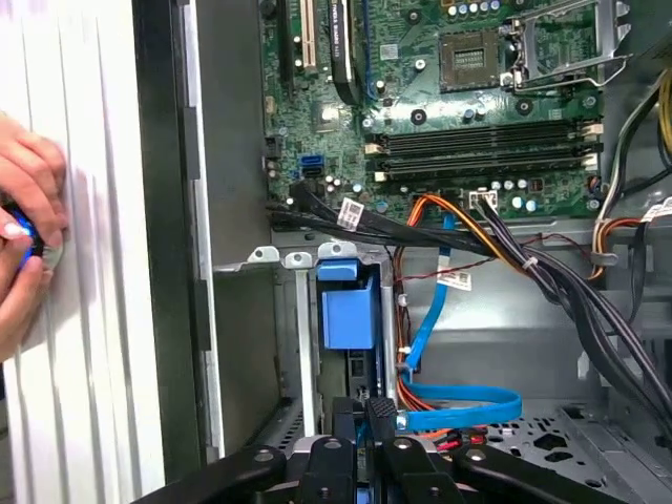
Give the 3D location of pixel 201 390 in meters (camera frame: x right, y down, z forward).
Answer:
(-0.059, 0.060, 0.186)

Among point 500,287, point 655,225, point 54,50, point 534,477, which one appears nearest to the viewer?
point 534,477

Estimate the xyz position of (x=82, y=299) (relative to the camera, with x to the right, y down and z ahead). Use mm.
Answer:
(-239, 41, 393)

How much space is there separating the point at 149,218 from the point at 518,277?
0.872 ft

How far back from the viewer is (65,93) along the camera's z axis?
1.270 feet

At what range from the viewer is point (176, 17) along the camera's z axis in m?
0.180

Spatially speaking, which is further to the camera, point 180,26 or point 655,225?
point 655,225

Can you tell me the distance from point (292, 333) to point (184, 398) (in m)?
0.167

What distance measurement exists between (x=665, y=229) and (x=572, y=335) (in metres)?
0.124

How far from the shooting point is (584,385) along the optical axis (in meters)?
0.314

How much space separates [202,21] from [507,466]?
21.1cm

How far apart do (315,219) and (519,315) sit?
0.178m

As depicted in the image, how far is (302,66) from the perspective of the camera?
31.9 centimetres

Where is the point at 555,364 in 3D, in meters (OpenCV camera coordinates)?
(0.171, 0.083, 0.318)

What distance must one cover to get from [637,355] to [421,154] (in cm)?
18.4

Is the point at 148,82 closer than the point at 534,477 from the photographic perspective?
No

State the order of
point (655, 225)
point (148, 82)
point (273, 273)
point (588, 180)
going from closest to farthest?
1. point (148, 82)
2. point (655, 225)
3. point (588, 180)
4. point (273, 273)

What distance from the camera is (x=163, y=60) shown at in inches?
7.00

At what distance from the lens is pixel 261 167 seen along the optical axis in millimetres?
311

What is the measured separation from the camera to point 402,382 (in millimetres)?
248

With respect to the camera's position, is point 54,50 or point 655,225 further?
point 54,50

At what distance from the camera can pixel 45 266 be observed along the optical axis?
1.255ft

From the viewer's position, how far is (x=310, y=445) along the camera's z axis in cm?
11.8
